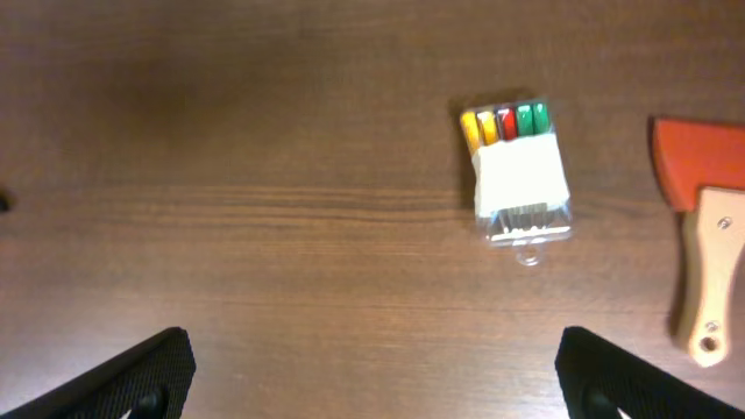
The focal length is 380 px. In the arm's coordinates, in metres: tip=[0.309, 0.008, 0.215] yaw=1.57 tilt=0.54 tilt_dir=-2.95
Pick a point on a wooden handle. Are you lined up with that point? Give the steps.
Wooden handle: at (712, 225)
Where the gripper would land: (400, 276)
Error right in the picture ≈ 0.232 m
Error up in the picture ≈ 0.041 m
Picture right, in the arm's axes = (cos(yaw), sin(yaw)) = (cos(1.57), sin(1.57)) = (0.001, 1.000)
Picture up, in the arm's axes = (-sin(yaw), cos(yaw)) = (-1.000, 0.001)
Move = error right * picture right + error up * picture up = 0.232 * (0.001, 1.000) + 0.041 * (-1.000, 0.001) = (-0.041, 0.232) m
Target = tip + move = (0.309, 0.008) + (-0.041, 0.232) = (0.268, 0.240) m
Distance to move = sqrt((-0.041)^2 + 0.232^2) = 0.236 m
Lined up (within 0.02 m)? 0.236 >= 0.02, so no
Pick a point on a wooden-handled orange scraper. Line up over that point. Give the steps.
Wooden-handled orange scraper: at (696, 149)
Where the gripper would land: (400, 276)
Error right in the picture ≈ 0.230 m
Error up in the picture ≈ 0.100 m
Picture right, in the arm's axes = (cos(yaw), sin(yaw)) = (cos(1.57), sin(1.57)) = (0.001, 1.000)
Picture up, in the arm's axes = (-sin(yaw), cos(yaw)) = (-1.000, 0.001)
Move = error right * picture right + error up * picture up = 0.230 * (0.001, 1.000) + 0.100 * (-1.000, 0.001) = (-0.100, 0.230) m
Target = tip + move = (0.309, 0.008) + (-0.100, 0.230) = (0.209, 0.238) m
Distance to move = sqrt((-0.100)^2 + 0.230^2) = 0.251 m
Lined up already (within 0.02 m)? 0.251 >= 0.02, so no
